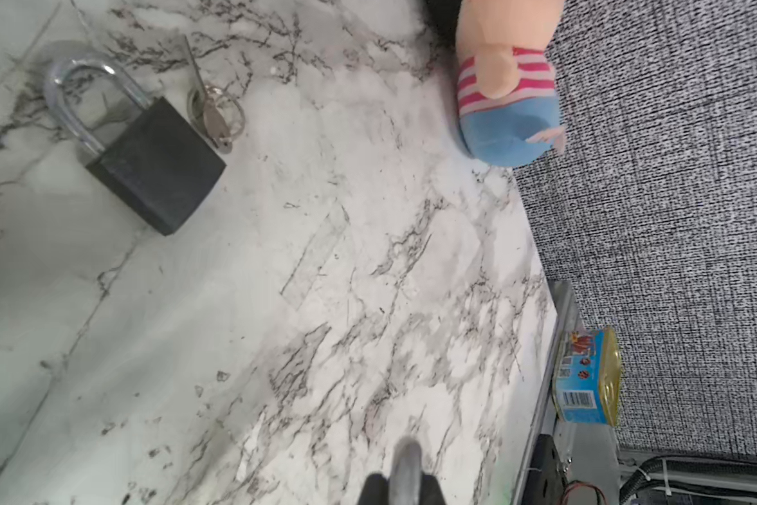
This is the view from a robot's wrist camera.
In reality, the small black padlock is 3 centimetres wide.
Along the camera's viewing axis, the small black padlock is 13 centimetres out.
